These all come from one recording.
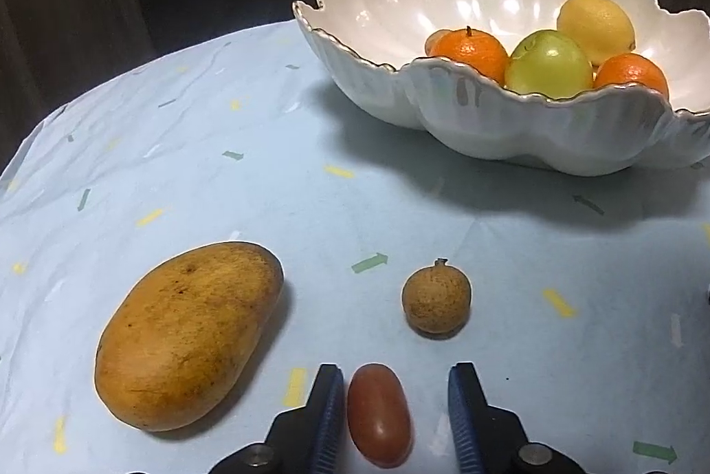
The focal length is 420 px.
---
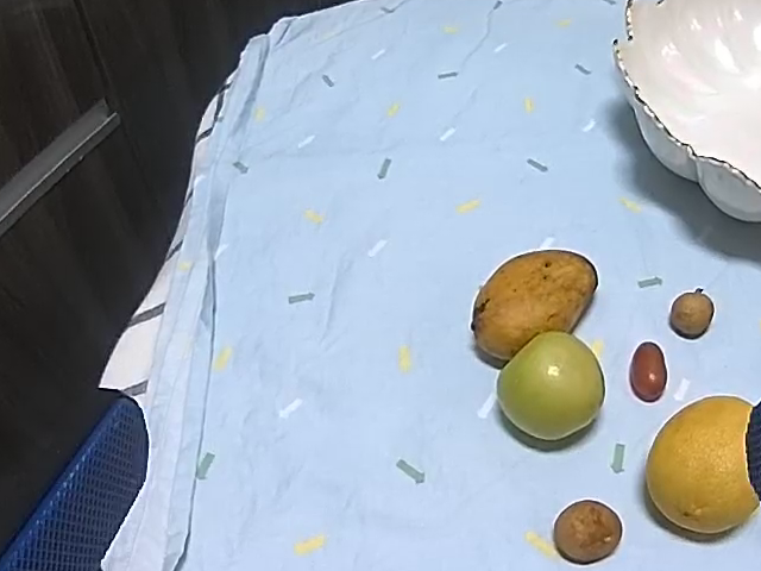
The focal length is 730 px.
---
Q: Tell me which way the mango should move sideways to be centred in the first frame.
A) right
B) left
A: A
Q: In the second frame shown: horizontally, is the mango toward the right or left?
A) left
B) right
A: B
